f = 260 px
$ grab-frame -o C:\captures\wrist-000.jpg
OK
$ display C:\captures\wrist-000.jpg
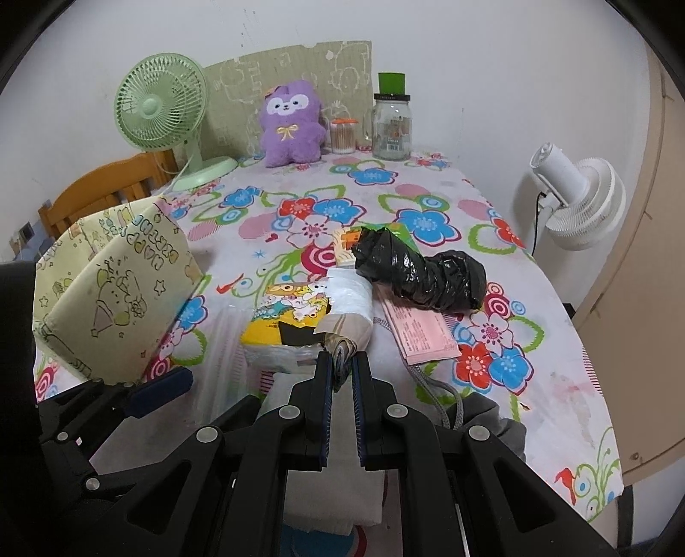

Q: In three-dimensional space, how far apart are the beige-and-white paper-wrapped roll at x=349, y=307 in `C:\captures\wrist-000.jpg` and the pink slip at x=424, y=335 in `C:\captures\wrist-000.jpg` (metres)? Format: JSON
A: {"answer_m": 0.058}
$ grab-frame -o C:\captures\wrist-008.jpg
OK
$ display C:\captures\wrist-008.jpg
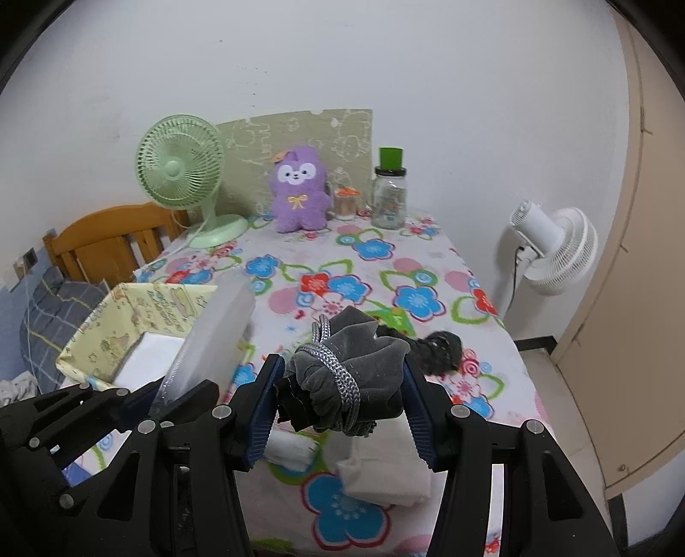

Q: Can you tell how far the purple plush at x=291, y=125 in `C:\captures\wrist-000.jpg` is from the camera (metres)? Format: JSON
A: {"answer_m": 0.443}
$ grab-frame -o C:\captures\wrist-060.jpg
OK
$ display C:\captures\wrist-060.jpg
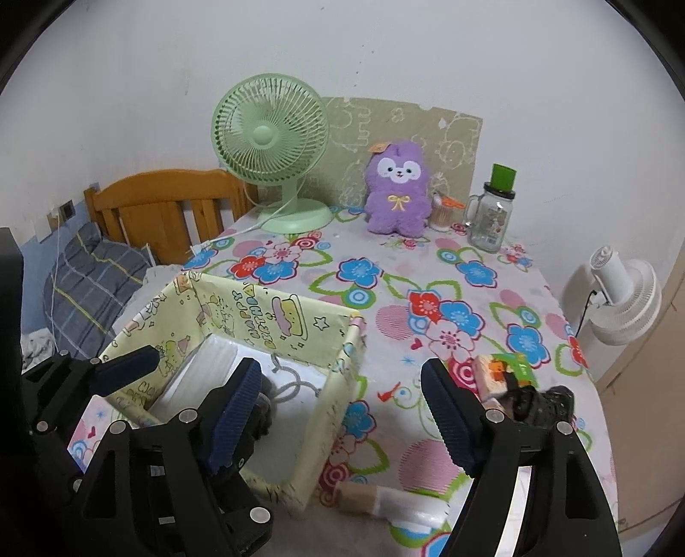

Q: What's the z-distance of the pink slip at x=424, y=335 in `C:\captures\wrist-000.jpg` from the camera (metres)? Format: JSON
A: {"answer_m": 0.169}
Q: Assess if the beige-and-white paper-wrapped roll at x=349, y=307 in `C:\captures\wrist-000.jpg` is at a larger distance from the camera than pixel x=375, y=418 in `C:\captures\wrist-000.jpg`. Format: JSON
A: {"answer": true}
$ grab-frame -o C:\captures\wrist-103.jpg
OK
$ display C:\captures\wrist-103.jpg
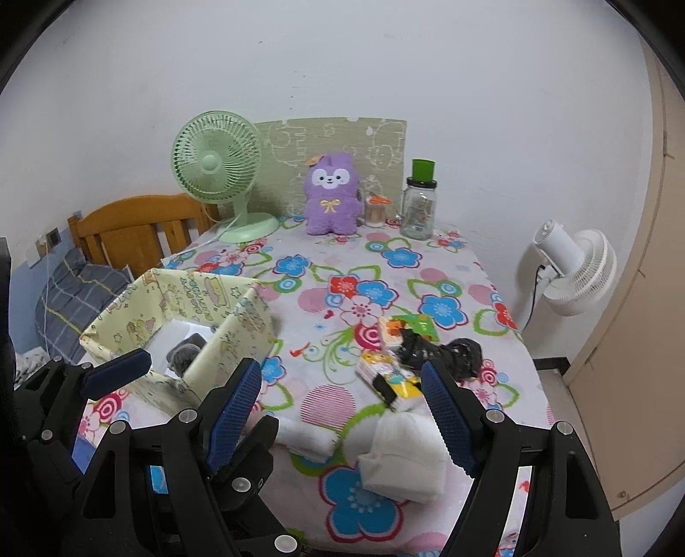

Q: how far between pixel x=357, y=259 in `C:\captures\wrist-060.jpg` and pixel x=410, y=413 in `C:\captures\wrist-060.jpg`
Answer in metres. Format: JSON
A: {"answer_m": 0.277}
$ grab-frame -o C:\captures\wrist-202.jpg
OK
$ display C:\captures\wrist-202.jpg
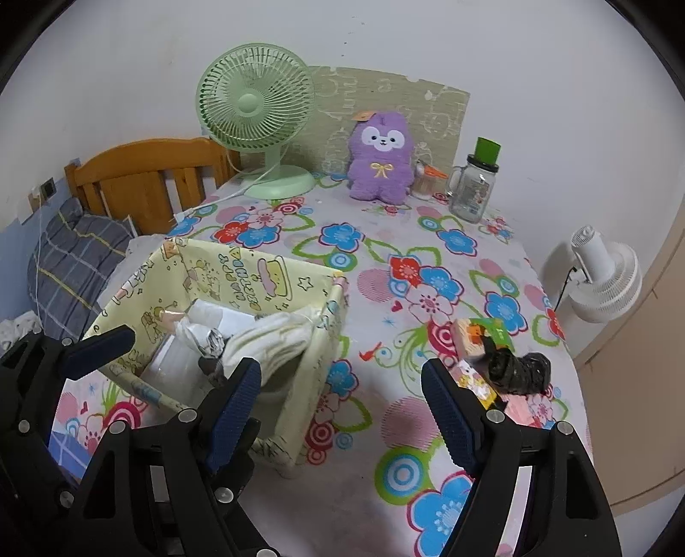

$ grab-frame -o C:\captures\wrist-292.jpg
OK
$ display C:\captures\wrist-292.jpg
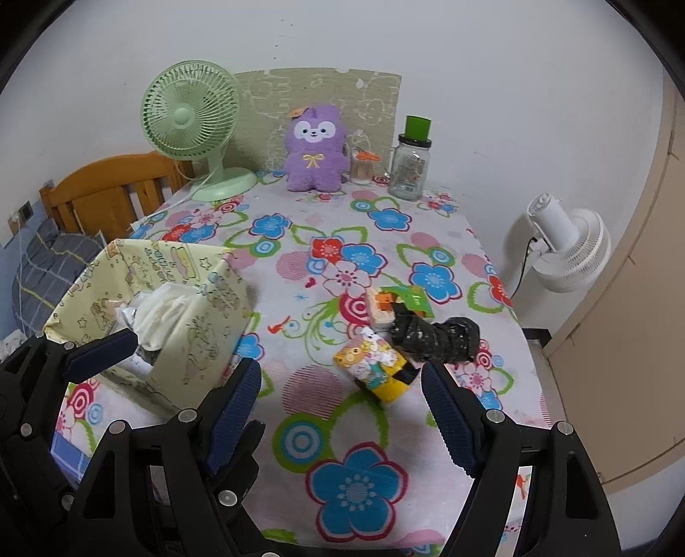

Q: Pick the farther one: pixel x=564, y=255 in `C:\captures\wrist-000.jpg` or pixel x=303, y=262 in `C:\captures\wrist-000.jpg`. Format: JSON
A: {"answer": "pixel x=564, y=255 in `C:\\captures\\wrist-000.jpg`"}
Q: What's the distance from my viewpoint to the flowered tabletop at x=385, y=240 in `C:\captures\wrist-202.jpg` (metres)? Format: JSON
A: {"answer_m": 0.430}
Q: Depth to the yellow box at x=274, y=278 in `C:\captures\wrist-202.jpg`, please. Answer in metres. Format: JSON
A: {"answer_m": 0.235}
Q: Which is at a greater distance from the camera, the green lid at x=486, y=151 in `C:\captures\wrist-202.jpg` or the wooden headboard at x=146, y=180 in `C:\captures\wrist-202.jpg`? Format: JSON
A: {"answer": "wooden headboard"}
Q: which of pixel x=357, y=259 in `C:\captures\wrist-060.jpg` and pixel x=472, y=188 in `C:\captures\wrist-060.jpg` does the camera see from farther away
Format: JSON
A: {"answer": "pixel x=472, y=188 in `C:\\captures\\wrist-060.jpg`"}
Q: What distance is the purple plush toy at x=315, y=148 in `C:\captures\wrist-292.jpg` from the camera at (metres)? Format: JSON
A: {"answer_m": 0.494}
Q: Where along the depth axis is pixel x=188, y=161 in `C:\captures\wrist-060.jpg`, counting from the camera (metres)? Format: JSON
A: {"answer_m": 0.627}
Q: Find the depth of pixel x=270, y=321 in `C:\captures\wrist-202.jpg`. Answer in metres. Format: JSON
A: {"answer_m": 0.168}
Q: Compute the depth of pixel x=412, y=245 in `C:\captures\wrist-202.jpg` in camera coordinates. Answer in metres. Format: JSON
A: {"answer_m": 0.427}
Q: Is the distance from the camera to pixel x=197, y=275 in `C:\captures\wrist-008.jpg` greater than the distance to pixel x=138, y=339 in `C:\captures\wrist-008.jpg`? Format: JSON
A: {"answer": true}
